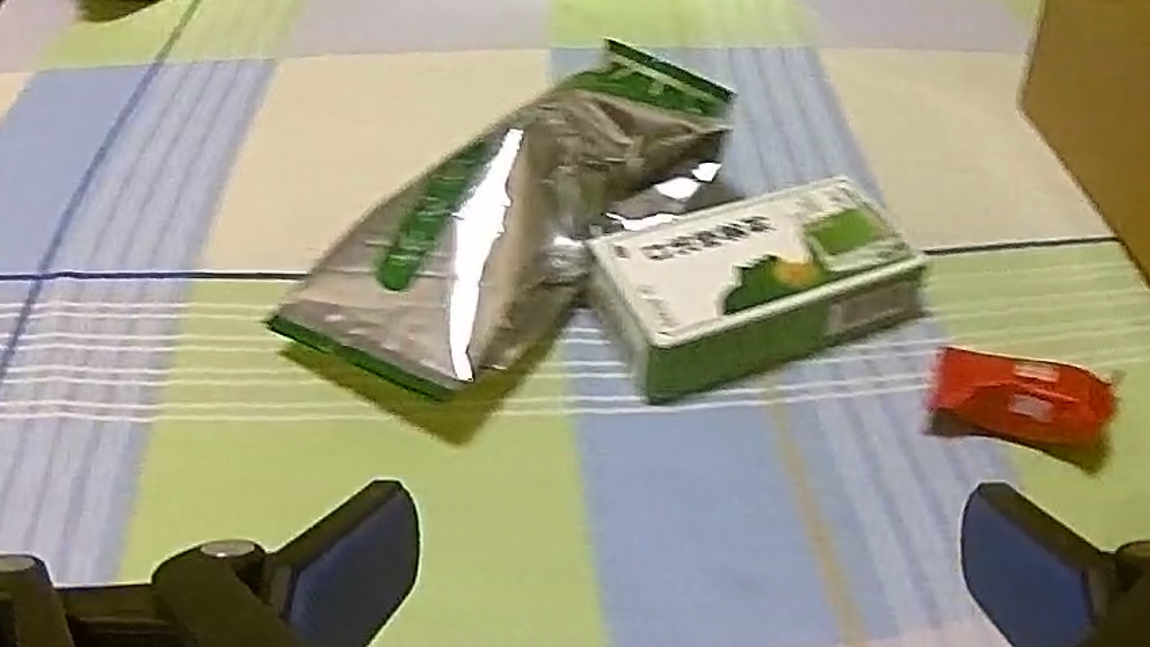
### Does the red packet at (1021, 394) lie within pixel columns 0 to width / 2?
No.

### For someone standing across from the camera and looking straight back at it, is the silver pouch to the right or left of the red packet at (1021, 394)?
Right.

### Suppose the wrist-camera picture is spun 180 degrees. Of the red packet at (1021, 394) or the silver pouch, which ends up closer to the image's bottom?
The silver pouch.

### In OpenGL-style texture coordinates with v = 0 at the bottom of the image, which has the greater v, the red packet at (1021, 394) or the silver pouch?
The silver pouch.

